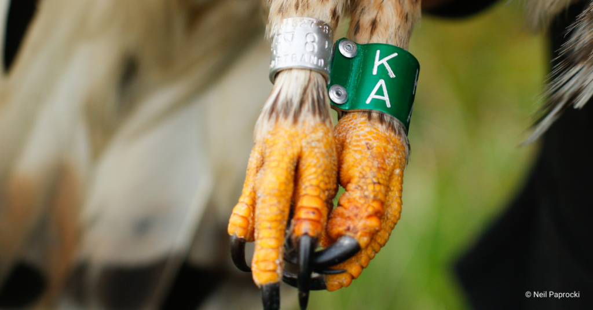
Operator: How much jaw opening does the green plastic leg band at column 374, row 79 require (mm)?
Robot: 16 mm
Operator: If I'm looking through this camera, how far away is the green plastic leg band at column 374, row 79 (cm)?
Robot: 8.2 cm
